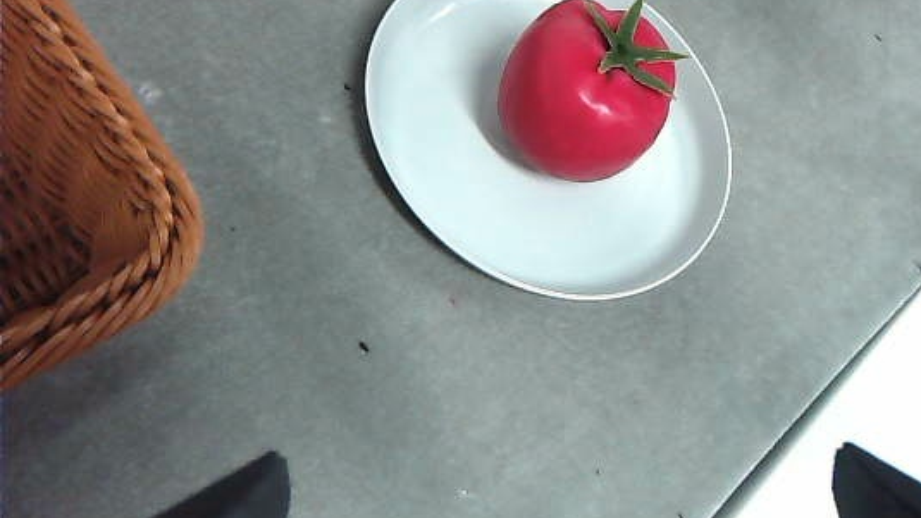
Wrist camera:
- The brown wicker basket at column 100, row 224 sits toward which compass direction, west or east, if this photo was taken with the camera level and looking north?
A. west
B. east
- A. west
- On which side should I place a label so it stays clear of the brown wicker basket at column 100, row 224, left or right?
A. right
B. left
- A. right
